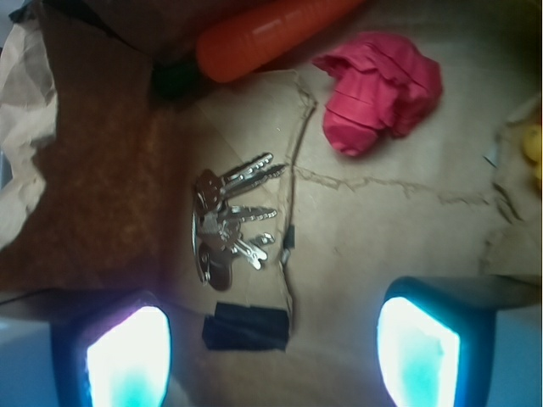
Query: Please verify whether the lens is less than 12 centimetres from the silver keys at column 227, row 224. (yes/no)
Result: no
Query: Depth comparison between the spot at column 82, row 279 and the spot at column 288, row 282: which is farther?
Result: the spot at column 288, row 282
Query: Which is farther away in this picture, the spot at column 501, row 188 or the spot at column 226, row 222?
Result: the spot at column 226, row 222
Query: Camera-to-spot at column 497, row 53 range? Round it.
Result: 13 centimetres
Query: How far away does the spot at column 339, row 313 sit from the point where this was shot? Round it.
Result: 15 centimetres
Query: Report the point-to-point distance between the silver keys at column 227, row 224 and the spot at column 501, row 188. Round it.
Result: 15 centimetres
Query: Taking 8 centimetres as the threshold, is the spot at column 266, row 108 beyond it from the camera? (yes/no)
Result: yes
